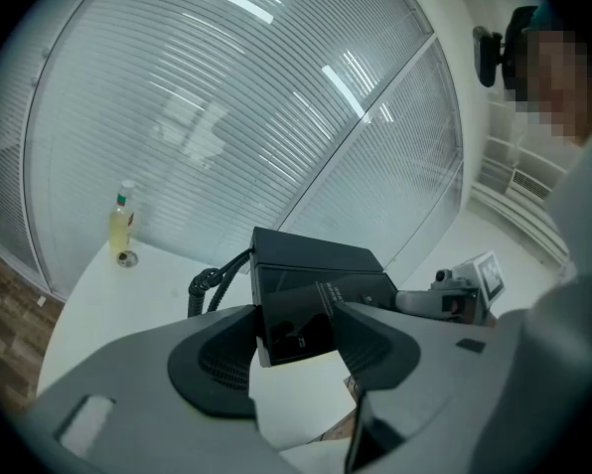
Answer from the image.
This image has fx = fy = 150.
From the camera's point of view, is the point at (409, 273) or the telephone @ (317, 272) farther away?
The farther one is the point at (409, 273).
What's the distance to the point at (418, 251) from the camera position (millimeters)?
Maybe 1395 millimeters.
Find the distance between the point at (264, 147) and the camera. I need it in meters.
0.399 meters.
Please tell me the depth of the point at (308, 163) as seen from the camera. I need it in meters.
Depth: 0.478 meters.
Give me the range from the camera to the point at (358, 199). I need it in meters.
Roughly 0.643 meters from the viewpoint.
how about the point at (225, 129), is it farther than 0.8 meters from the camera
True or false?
False
